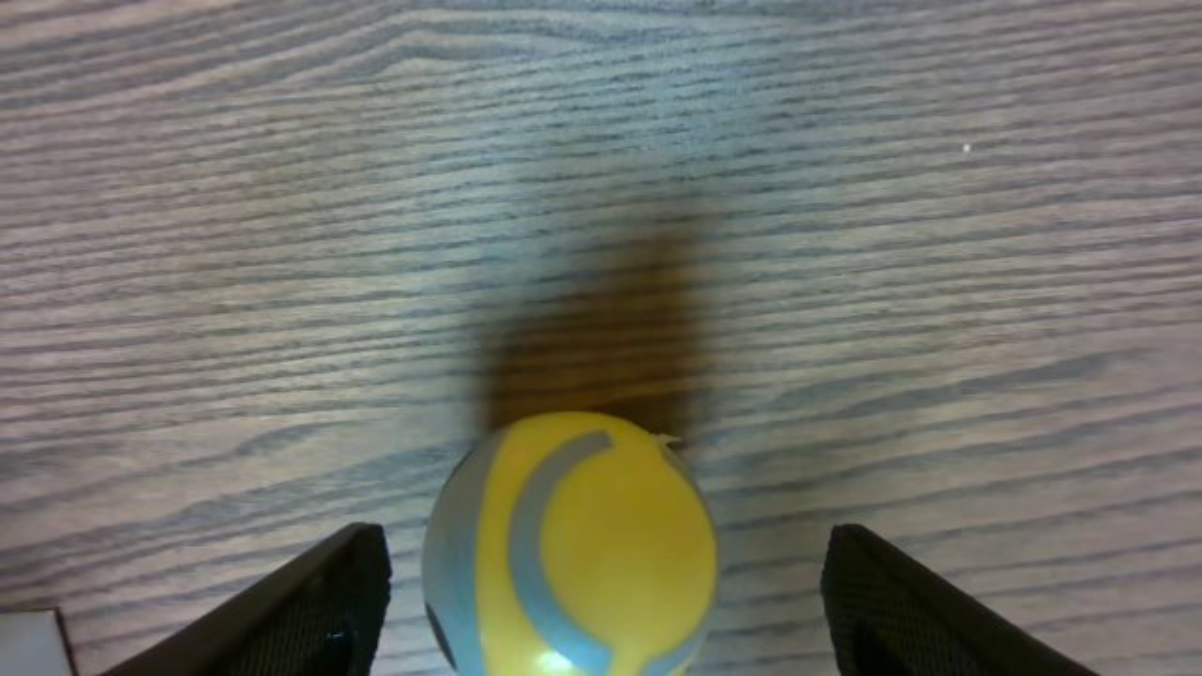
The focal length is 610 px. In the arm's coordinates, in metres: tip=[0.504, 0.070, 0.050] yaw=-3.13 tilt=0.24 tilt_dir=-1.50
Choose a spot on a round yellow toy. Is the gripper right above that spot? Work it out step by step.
Round yellow toy: pixel (570, 554)
Spot straight below the gripper: (594, 552)
Offset right in the picture ≈ -0.004 m
Offset up in the picture ≈ -0.001 m
Picture right, in the arm's axes = (cos(yaw), sin(yaw)) = (cos(-3.13), sin(-3.13)) = (-1.000, -0.012)
Picture up, in the arm's axes = (-sin(yaw), cos(yaw)) = (0.012, -1.000)
Move = offset right * picture right + offset up * picture up = -0.004 * (-1.000, -0.012) + (-0.001) * (0.012, -1.000) = (0.004, 0.001) m
Goal = tip + move = (0.504, 0.070) + (0.004, 0.001) = (0.508, 0.071) m
Distance to move = sqrt(0.004^2 + 0.001^2) = 0.004 m
Lined up (within 0.02 m)? 0.004 < 0.02, so yes
